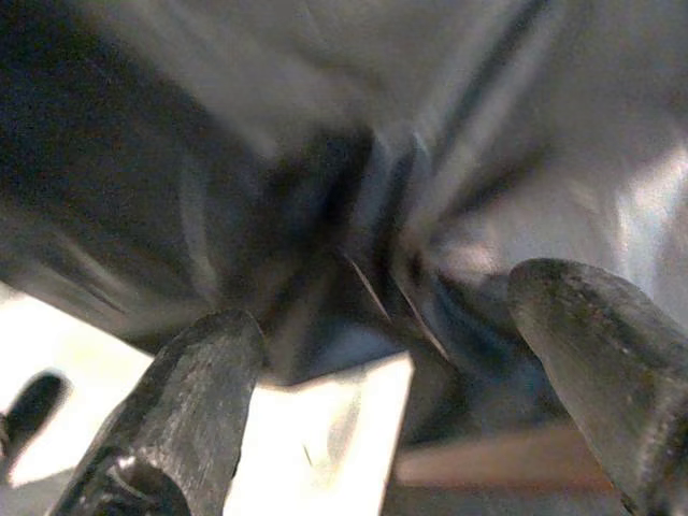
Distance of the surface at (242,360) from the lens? The surface at (242,360) sits about 8.6 cm away.
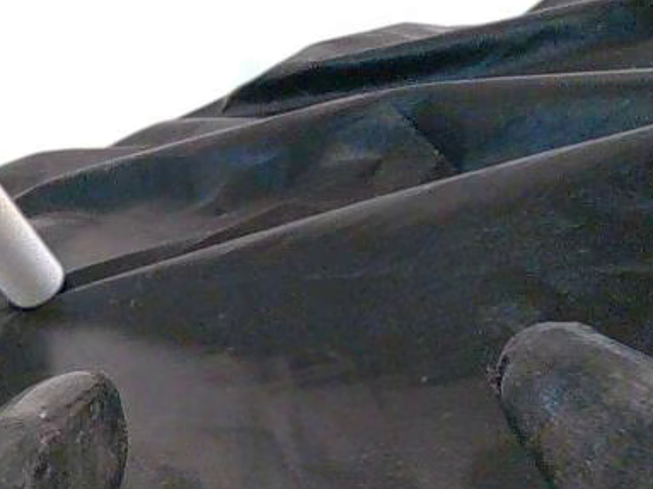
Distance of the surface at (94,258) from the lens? The surface at (94,258) sits about 23.7 cm away.
